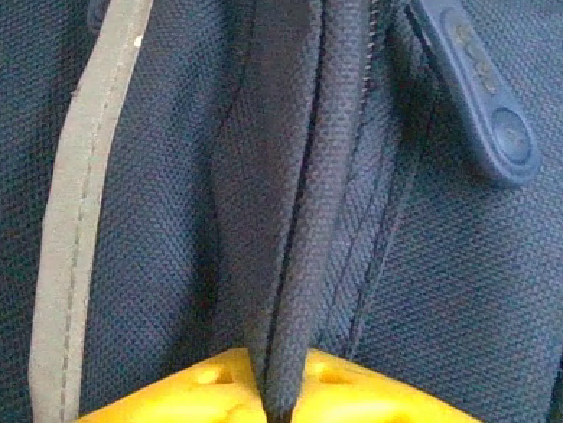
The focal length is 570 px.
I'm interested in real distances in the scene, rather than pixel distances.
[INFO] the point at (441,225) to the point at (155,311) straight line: 50 mm
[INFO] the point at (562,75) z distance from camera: 101 mm
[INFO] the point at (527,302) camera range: 91 mm
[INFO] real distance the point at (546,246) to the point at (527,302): 10 mm
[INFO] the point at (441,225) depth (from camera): 94 mm
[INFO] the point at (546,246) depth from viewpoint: 93 mm
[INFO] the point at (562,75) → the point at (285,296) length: 65 mm
